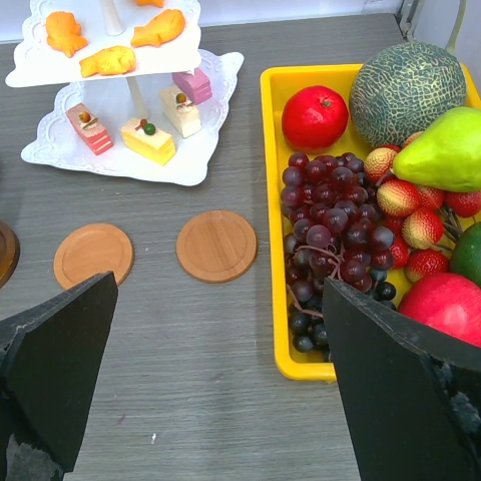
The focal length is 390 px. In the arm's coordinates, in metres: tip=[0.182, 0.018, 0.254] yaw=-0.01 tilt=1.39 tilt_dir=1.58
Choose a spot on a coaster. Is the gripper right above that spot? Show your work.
Coaster: pixel (216, 246)
Spot straight below the gripper: (245, 390)
Gap right in the image ≈ -0.029 m
Gap up in the image ≈ 0.151 m
Image right, in the arm's axes = (cos(yaw), sin(yaw)) = (cos(-0.01), sin(-0.01)) = (1.000, -0.010)
Image up, in the arm's axes = (-sin(yaw), cos(yaw)) = (0.010, 1.000)
Move = gap right × image right + gap up × image up = -0.029 × (1.000, -0.010) + 0.151 × (0.010, 1.000) = (-0.027, 0.151) m
Target = tip + move = (0.182, 0.018) + (-0.027, 0.151) = (0.155, 0.169) m
Length of the move = √((-0.027)² + 0.151²) = 0.153 m
Lined up (within 0.02 m)? 0.153 ≥ 0.02, so no
